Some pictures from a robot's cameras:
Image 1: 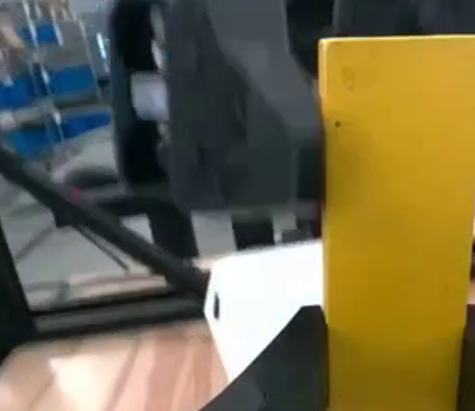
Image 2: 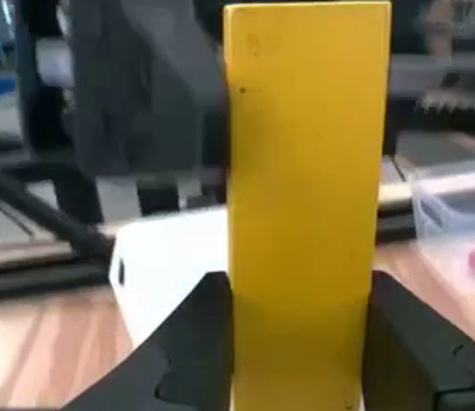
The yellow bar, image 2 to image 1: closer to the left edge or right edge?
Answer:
right edge
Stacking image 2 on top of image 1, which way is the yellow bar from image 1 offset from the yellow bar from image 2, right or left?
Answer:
right
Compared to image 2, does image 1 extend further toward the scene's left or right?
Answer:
left
